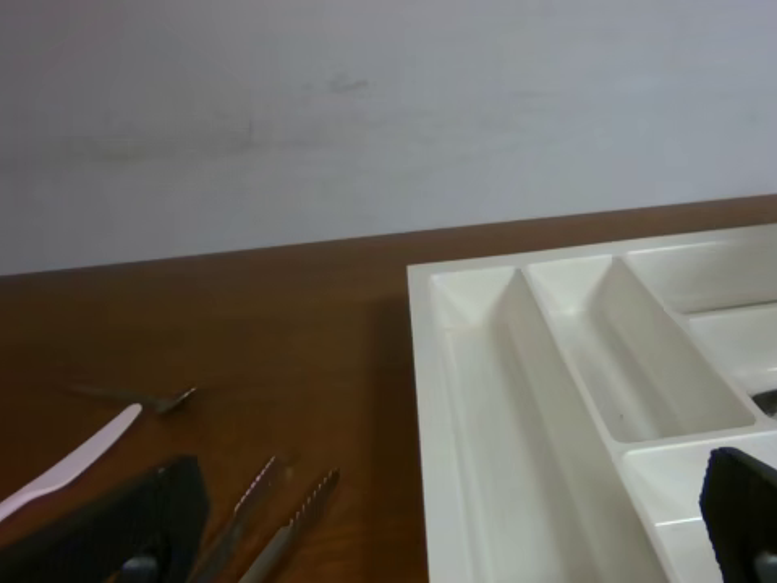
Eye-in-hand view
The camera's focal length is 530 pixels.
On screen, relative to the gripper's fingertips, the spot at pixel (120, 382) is higher.
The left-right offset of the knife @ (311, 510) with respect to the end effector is 3.2 in to the left.
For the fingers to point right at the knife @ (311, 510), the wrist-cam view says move down.
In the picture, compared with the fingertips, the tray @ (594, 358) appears higher.
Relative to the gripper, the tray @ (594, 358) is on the right.
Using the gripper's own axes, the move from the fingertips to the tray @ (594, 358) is 4.0 in to the right, 5.8 in down and 10.4 in forward.
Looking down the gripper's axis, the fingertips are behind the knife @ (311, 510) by 5.5 in.
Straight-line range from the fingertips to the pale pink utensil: 13.8 in.
